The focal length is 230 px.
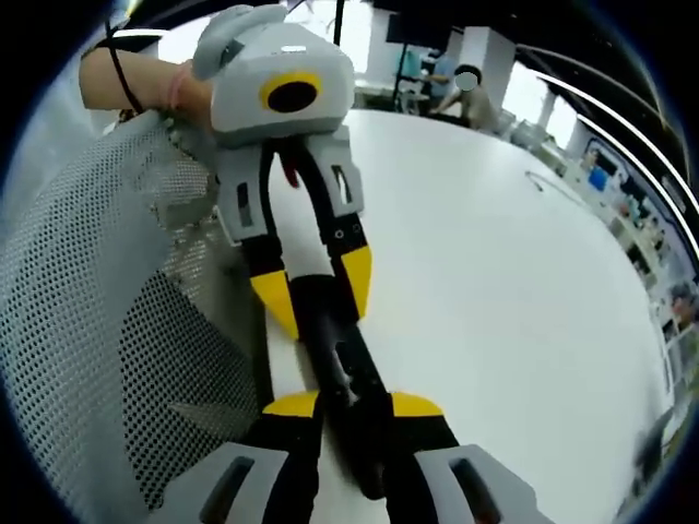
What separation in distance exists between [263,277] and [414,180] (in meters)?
0.27

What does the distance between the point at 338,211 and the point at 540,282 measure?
25.2 cm

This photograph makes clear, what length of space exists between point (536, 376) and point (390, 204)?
0.24 m

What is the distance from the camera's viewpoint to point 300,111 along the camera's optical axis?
0.10 meters

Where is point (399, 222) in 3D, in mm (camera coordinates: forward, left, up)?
(241, -53, 63)

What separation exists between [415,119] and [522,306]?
2.415 ft

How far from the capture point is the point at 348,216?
0.14 meters

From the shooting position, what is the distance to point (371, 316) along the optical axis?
16.9cm

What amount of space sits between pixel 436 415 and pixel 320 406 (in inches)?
2.20

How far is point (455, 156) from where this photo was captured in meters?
0.42

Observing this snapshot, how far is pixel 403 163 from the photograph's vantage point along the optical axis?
347 millimetres

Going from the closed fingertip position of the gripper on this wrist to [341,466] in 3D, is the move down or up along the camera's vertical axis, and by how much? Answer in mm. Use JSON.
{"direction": "down", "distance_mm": 54}

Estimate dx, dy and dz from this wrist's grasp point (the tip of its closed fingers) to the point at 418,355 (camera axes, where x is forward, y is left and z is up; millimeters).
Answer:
(25, -37, 2)

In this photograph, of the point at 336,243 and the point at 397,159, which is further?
the point at 397,159

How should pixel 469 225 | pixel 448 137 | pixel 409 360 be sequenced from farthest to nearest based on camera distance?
pixel 448 137, pixel 469 225, pixel 409 360

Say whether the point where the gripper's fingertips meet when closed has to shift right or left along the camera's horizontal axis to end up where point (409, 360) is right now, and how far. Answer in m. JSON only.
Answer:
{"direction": "right", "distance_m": 0.029}

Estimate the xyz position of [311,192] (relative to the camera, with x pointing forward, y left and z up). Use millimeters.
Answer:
(150, 27, 61)

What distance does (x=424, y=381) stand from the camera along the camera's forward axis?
14.1 cm

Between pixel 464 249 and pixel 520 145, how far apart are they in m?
2.95

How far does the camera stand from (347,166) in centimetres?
13.9

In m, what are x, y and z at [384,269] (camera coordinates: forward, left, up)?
(0.198, -0.030, 0.010)

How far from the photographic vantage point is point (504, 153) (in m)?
0.58

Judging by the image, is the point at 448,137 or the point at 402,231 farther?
the point at 448,137

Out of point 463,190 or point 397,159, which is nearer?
point 463,190

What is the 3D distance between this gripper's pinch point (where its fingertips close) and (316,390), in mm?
36

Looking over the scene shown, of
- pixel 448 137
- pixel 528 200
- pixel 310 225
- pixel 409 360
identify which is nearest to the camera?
pixel 409 360

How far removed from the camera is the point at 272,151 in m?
0.13
